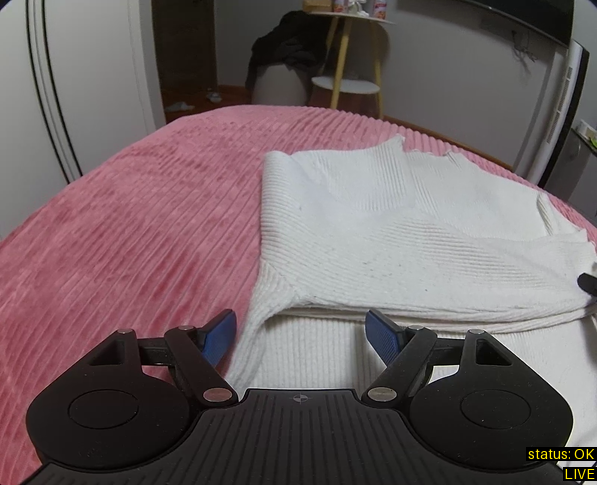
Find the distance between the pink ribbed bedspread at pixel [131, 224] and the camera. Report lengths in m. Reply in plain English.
The z-distance from the camera to the pink ribbed bedspread at pixel [131, 224] is 0.232m.
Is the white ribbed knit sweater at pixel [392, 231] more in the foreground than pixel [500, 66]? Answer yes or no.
Yes.
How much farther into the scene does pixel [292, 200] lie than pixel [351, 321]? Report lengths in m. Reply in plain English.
The front-to-back separation from pixel [351, 321] back to pixel [292, 200] is 0.058m.
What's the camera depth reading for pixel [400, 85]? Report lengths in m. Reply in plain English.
The camera sees pixel [400, 85] at a depth of 1.419m.
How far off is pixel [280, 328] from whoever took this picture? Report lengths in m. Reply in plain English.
The range from the camera to pixel [280, 328] is 0.175m.
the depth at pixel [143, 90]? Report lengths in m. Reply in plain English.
From the lens, pixel [143, 90] is about 0.913m away.
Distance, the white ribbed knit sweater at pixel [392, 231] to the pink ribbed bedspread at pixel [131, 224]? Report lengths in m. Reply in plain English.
From the white ribbed knit sweater at pixel [392, 231] to the pink ribbed bedspread at pixel [131, 224] it is 0.240m.
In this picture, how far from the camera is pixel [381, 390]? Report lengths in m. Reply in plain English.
The z-distance from the camera to pixel [381, 390] is 0.064m.
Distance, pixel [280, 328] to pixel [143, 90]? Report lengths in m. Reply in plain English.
Straight-line distance, pixel [280, 328] to pixel [143, 90]: 1.230m.
